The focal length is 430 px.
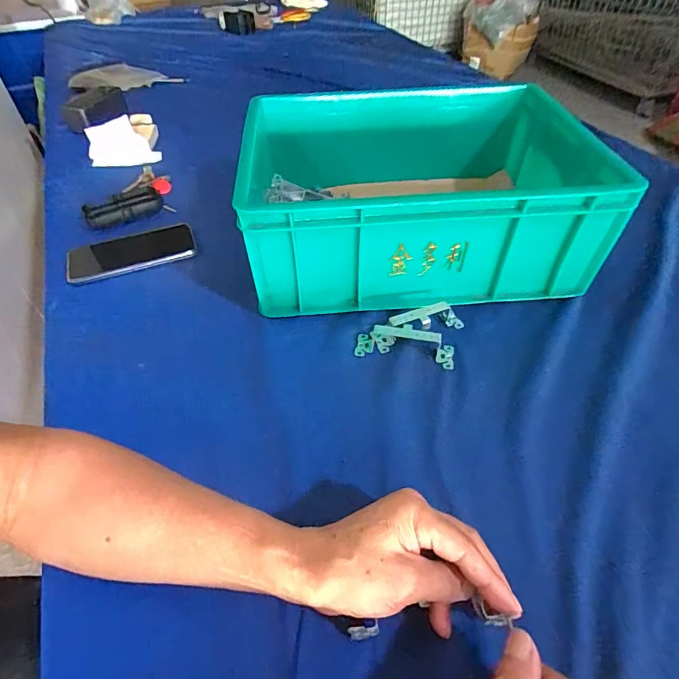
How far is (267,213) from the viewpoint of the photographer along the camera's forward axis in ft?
1.296

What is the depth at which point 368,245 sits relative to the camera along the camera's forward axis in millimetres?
440

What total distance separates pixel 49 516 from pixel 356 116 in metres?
0.583

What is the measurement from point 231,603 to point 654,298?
560 mm

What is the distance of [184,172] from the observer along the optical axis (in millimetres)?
741

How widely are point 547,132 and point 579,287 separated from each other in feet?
0.708

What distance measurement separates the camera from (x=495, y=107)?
60.2cm

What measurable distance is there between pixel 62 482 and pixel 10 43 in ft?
6.481

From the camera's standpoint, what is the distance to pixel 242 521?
294 millimetres

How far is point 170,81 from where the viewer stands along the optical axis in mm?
1050

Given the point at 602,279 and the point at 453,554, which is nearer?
the point at 453,554

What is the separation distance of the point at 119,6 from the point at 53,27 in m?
0.269

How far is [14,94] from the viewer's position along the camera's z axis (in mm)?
1603

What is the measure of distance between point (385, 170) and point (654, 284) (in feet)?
1.333

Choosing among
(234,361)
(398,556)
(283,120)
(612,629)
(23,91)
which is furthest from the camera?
(23,91)

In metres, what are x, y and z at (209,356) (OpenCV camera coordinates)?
(-0.153, 0.020, 0.502)

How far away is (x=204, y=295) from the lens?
542mm

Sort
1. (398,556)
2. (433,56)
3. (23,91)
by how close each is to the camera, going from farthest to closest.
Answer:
(23,91) > (433,56) > (398,556)

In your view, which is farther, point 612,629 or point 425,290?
point 425,290

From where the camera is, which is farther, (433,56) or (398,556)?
(433,56)

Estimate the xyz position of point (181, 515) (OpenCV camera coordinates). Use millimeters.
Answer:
(-110, 122, 296)

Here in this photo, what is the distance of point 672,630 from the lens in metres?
0.291

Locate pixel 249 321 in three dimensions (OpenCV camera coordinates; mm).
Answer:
(-108, -21, 514)
